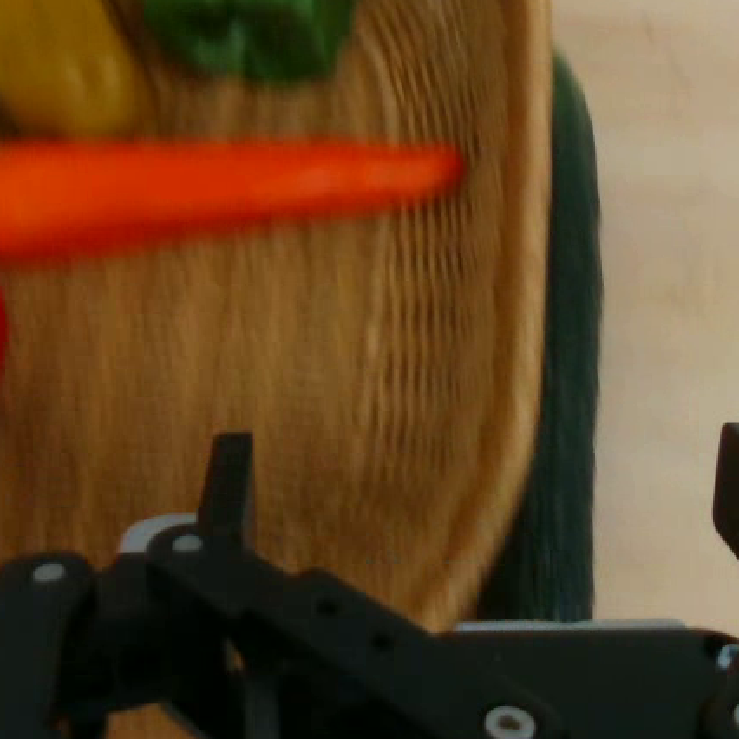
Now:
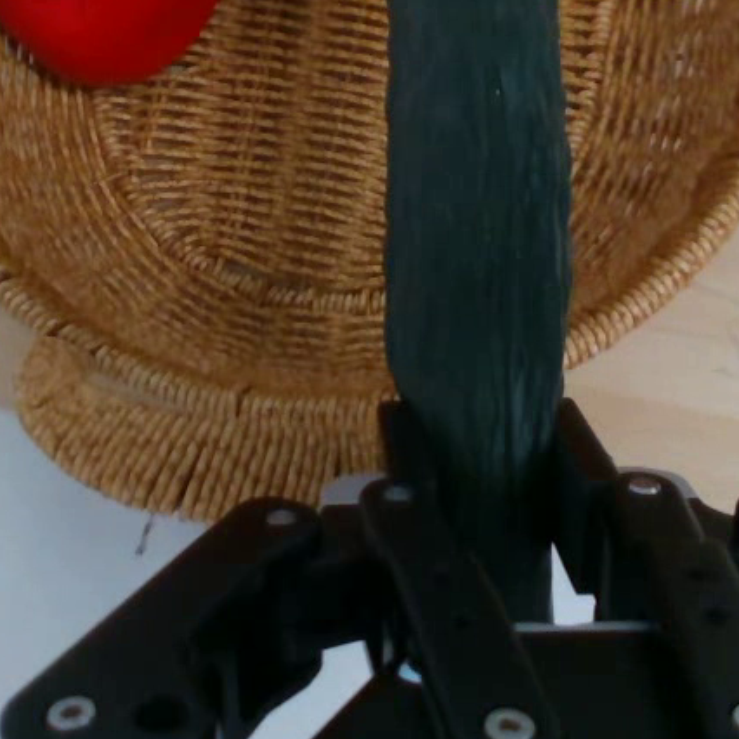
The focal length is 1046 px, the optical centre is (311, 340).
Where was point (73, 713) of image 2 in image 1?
on the gripper
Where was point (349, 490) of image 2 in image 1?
on the gripper
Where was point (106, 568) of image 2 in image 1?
out of view
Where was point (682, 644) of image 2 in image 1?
on the gripper
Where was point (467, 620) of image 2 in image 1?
on the gripper
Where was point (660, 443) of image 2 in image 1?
out of view
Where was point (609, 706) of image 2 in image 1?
on the gripper
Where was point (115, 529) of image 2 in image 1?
out of view
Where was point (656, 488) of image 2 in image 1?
on the gripper
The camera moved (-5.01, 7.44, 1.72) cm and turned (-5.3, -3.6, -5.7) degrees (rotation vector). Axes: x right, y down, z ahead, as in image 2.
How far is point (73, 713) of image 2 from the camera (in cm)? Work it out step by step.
Match in image 1: it moves with the camera, so can't triangulate
Estimated depth ~ 10.4 cm
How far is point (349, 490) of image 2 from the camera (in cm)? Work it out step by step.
Match in image 1: it moves with the camera, so can't triangulate
Estimated depth ~ 16.5 cm
